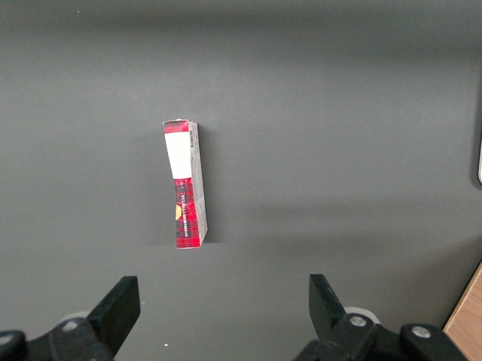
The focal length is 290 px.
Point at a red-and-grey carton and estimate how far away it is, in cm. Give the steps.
Position in the image: (185, 188)
Opposite edges: (179, 120), (192, 248)
Span in pixels = √((192 − 179)² + (248 − 120)²) = 129 px
Real span ≈ 21.4 cm
Depth = focal length × real span ÷ span in pixels = 290 × 21.4 ÷ 129 = 48.1 cm
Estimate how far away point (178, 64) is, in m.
0.49
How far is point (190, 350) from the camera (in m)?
0.60
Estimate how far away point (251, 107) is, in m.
0.51
